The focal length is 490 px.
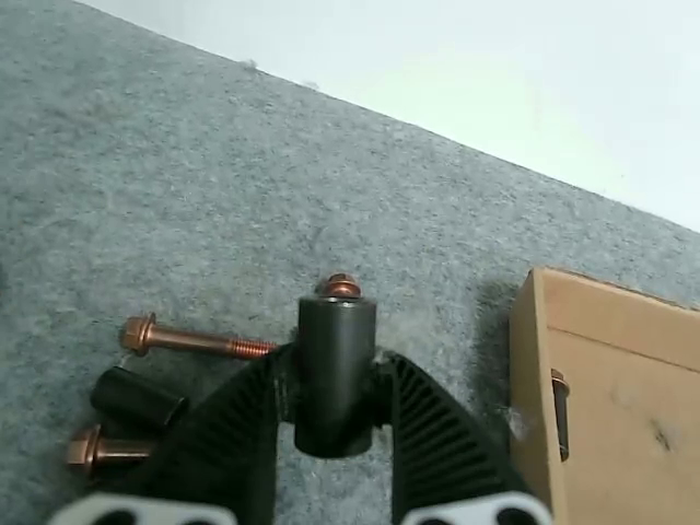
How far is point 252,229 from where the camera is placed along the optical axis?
0.297m

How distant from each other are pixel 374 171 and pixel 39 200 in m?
0.217

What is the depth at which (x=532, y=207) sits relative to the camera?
1.285 ft

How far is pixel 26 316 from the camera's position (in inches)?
8.67

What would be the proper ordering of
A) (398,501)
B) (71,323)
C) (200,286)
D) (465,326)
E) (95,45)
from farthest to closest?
(95,45)
(465,326)
(200,286)
(71,323)
(398,501)

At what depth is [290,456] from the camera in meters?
0.201

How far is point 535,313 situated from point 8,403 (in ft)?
0.755

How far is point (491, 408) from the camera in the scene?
24.1 cm

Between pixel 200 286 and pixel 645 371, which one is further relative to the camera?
pixel 645 371

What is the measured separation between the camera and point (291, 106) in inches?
16.65

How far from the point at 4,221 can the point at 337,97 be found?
287mm

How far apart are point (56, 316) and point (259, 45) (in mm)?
316

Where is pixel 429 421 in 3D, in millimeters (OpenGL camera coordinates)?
(13, -32, -99)

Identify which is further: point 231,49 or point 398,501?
point 231,49

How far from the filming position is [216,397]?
0.331 feet

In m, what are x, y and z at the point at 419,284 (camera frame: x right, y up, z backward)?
(0.034, -0.013, -0.296)

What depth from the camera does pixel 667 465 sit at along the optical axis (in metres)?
0.239
